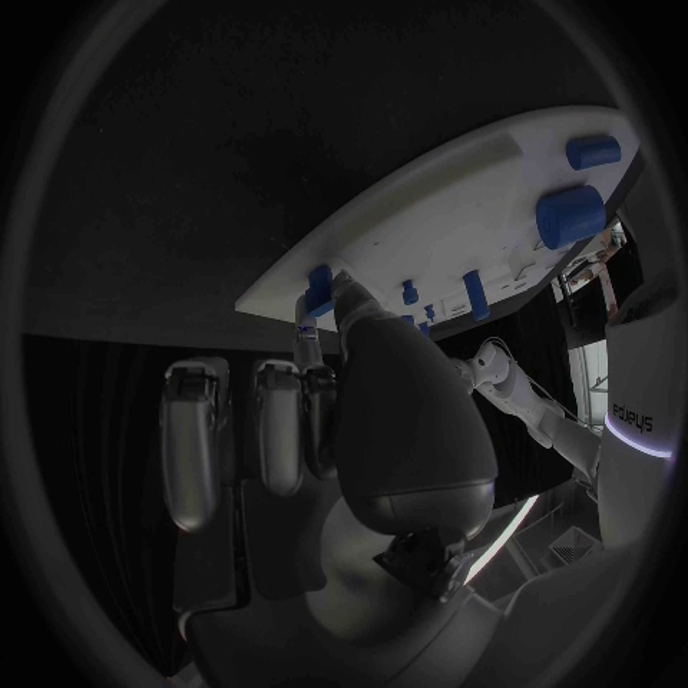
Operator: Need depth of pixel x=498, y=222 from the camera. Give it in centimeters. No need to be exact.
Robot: Roughly 9cm from the viewpoint.
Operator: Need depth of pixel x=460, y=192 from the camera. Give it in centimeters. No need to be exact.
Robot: Roughly 7cm from the viewpoint.
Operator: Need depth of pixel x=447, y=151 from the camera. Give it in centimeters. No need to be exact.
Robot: Roughly 7cm from the viewpoint.
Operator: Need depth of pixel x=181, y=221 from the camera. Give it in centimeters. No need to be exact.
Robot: Roughly 7cm from the viewpoint.
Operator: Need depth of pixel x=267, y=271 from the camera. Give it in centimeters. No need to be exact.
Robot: Roughly 14cm from the viewpoint.
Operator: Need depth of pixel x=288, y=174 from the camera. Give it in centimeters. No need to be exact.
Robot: Roughly 8cm from the viewpoint.
